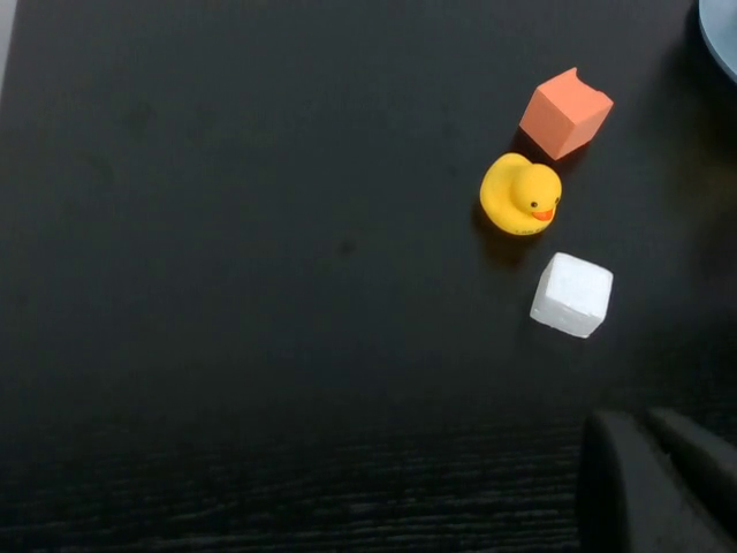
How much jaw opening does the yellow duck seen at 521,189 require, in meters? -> 0.053 meters
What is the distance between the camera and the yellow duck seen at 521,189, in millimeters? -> 442 millimeters
